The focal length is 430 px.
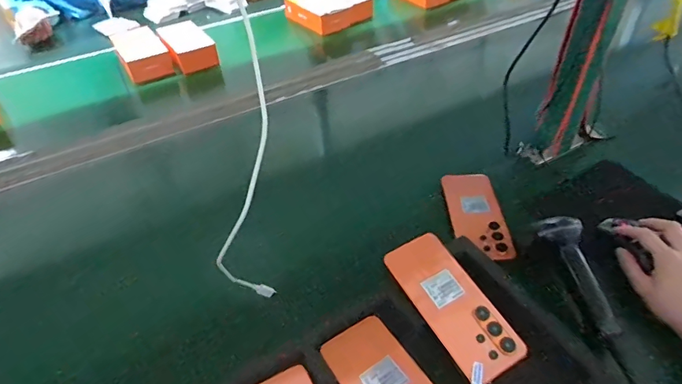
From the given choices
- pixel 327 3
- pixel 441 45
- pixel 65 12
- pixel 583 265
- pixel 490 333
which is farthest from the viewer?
pixel 65 12

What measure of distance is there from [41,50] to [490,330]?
1360 mm

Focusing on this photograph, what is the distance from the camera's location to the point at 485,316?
1.553ft

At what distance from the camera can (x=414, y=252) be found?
52.1 cm

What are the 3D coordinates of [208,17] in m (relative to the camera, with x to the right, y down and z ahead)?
(-0.422, -0.556, 1.382)

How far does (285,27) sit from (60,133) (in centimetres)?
82.9

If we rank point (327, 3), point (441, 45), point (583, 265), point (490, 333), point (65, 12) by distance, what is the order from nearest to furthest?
point (490, 333) → point (583, 265) → point (441, 45) → point (327, 3) → point (65, 12)

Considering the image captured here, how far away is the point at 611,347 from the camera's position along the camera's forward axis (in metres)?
0.480

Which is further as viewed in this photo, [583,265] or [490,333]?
[583,265]

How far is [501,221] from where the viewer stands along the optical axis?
62.4 centimetres

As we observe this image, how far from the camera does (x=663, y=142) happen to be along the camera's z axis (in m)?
0.722

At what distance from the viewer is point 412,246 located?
1.719ft

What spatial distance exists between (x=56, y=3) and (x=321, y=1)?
33.70 inches

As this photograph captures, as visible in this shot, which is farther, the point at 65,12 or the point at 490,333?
the point at 65,12

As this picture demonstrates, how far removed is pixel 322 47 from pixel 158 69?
44.8cm

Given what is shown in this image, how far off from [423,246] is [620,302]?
22.8cm

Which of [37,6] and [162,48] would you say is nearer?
[162,48]

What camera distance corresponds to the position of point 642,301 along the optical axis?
1.662ft

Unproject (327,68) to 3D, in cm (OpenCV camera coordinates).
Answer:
(-3.3, -30.2, 106.2)

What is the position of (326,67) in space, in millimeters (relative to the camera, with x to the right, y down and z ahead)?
(-35, -303, 1063)

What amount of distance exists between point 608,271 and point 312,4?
0.984m

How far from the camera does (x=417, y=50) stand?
3.333ft

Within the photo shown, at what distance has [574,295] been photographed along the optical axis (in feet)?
1.686
